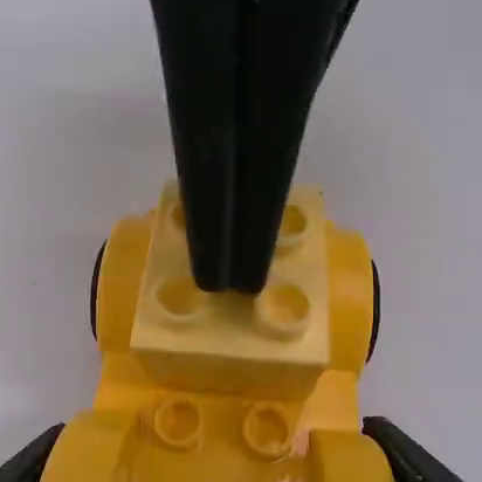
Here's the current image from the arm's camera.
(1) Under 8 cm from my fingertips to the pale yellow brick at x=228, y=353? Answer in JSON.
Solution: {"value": true}
